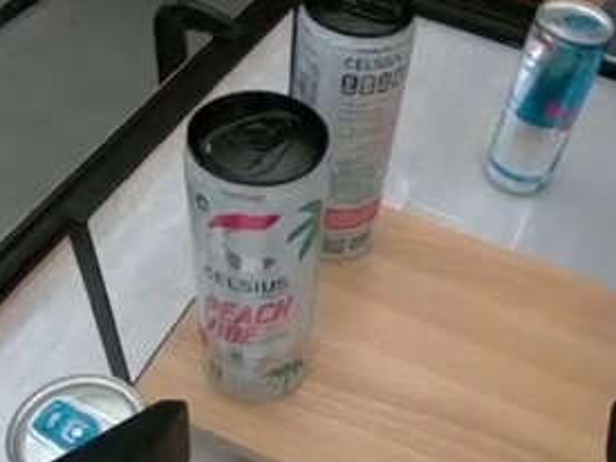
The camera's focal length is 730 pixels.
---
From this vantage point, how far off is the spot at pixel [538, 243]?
around 532 mm
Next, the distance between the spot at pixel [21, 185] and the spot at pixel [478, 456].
around 1564 mm
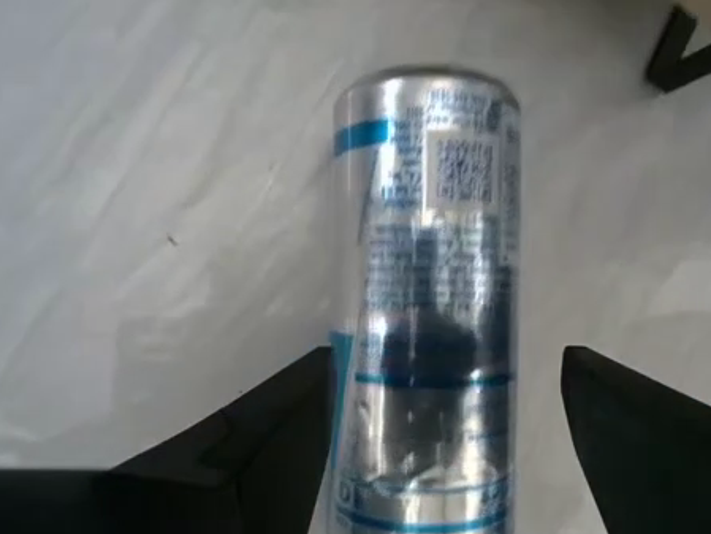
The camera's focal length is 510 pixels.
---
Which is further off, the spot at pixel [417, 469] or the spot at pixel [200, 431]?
the spot at pixel [417, 469]
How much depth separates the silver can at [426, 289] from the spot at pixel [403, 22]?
around 59 mm
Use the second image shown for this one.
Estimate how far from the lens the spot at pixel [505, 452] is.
around 119 mm
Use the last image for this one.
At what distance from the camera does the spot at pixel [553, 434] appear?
around 182 mm
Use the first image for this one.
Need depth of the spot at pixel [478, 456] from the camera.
around 361 mm
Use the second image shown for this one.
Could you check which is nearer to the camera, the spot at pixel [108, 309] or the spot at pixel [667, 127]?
the spot at pixel [108, 309]
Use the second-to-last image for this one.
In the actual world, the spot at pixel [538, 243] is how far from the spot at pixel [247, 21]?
around 331 mm
